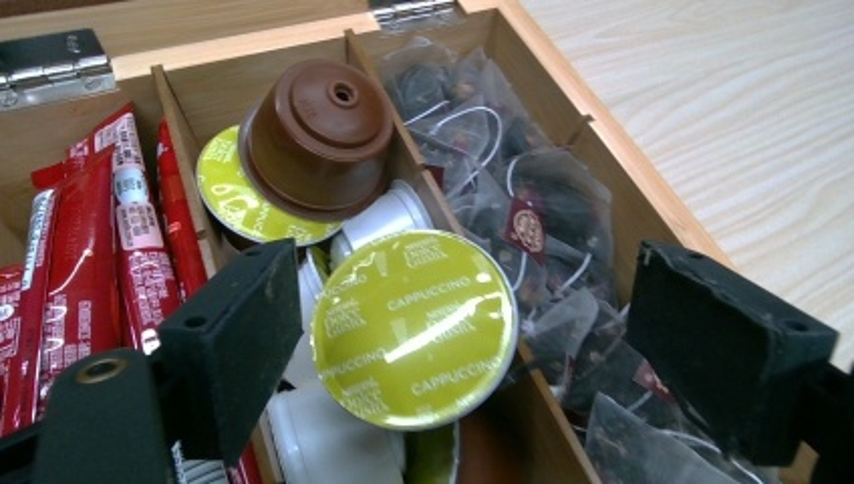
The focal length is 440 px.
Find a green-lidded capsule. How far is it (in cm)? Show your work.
Location: (415, 327)
Endpoints: (313, 330), (516, 330)
Span in the image = 516 - 313 = 203 px
Physical span ≈ 5.3 cm
Depth = focal length * physical span / span in the image = 440 * 5.3 / 203 = 11.5 cm
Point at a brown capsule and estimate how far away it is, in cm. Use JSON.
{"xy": [317, 138], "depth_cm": 12.9}
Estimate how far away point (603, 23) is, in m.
0.323
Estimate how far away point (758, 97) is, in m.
0.304
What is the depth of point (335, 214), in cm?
15.2
